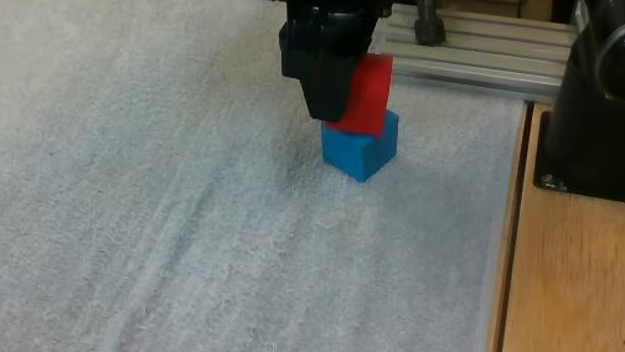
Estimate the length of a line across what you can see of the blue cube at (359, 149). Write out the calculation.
Real size ~ 5.1 cm
Endpoints: (324, 156), (396, 142)
Size in pixels = sqrt((396 - 324)**2 + (156 - 142)**2) = 73 px
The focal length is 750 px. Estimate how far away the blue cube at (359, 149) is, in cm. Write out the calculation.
Depth = focal length * real size / size in pixels = 750 * 5.1 / 73 = 52.4 cm
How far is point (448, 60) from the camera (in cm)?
60.2
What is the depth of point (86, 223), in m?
0.51
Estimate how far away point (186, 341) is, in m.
0.45
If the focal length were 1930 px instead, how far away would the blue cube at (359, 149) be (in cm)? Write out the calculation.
Depth = focal length * real size / size in pixels = 1930 * 5.1 / 73 = 134.8 cm
